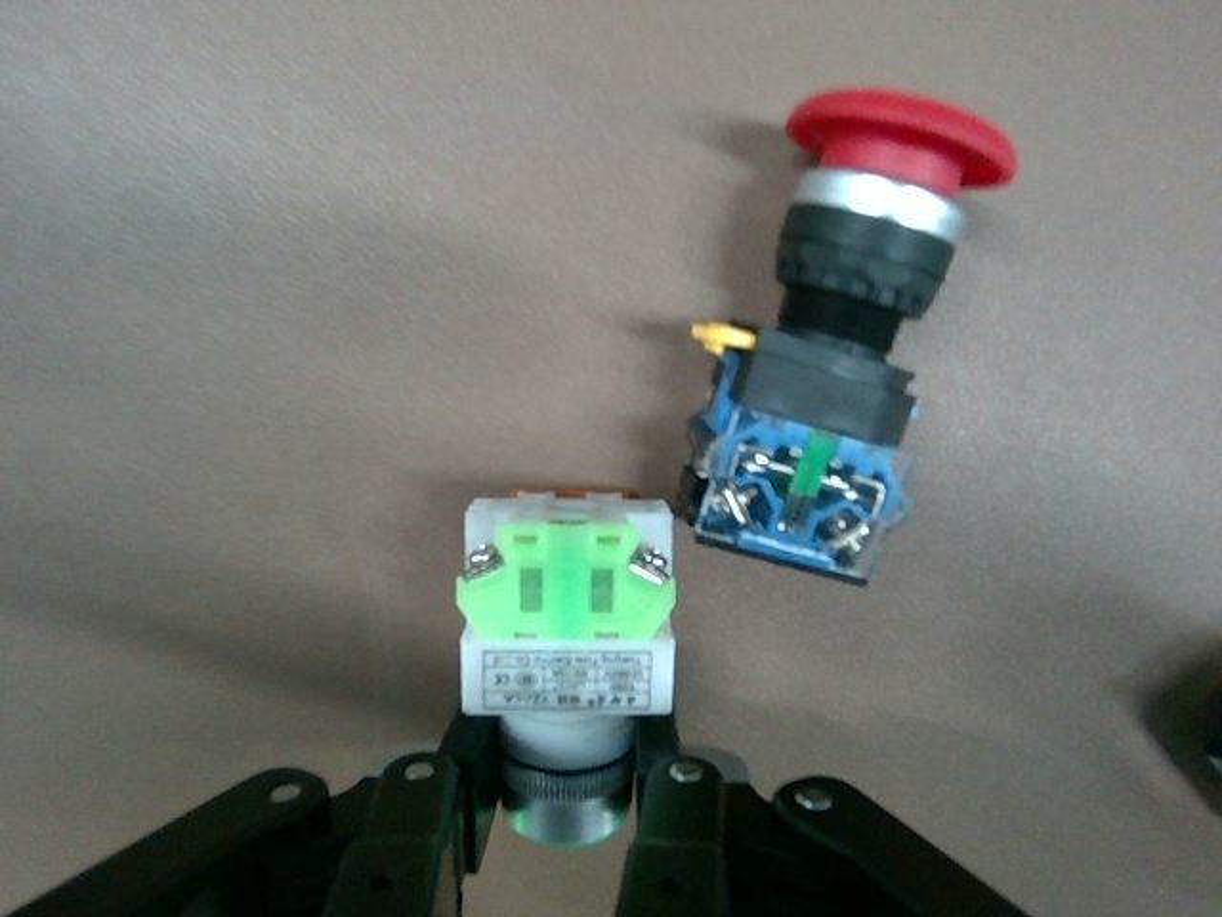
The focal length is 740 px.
Query: Longest visible extent of the red-capped button seen at [923, 142] (centimeters)?
Result: 3.7 centimetres
Query: How far does the red-capped button seen at [923, 142] lie from the point of view of this shot (centimeters)?
Result: 11.4 centimetres
